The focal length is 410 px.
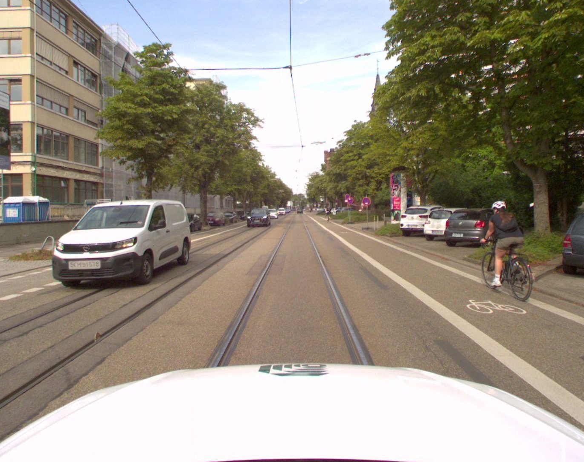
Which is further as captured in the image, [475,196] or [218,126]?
[218,126]

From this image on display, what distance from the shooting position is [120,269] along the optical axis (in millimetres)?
8678

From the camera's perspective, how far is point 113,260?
28.4 feet

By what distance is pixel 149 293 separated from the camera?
25.3 feet

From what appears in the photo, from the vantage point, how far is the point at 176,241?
10.6 meters

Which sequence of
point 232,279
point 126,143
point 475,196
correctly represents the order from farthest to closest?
point 475,196 → point 126,143 → point 232,279

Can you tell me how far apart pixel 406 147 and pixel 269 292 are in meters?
20.5

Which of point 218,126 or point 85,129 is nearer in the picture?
point 218,126

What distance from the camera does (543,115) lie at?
1213 centimetres

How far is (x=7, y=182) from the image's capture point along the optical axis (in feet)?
129

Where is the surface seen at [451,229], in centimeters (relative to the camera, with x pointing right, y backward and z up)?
(604, -1581, 9)

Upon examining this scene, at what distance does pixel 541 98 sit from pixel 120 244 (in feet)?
41.4

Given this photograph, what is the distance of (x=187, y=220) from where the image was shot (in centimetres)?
1217

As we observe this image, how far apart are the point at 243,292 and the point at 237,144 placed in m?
30.5

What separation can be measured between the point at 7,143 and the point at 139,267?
590 inches

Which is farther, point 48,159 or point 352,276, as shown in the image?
point 48,159

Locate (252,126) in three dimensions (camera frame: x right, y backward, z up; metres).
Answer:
(-3.56, -36.42, 9.26)

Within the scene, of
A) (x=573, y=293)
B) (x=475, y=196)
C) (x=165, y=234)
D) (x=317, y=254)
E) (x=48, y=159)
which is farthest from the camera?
(x=48, y=159)

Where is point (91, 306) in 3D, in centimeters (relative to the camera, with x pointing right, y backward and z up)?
(-325, -671, -119)

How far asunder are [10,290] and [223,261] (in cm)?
538

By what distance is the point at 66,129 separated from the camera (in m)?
38.2

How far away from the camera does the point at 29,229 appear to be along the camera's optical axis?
64.1 ft

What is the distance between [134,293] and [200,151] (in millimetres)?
30670
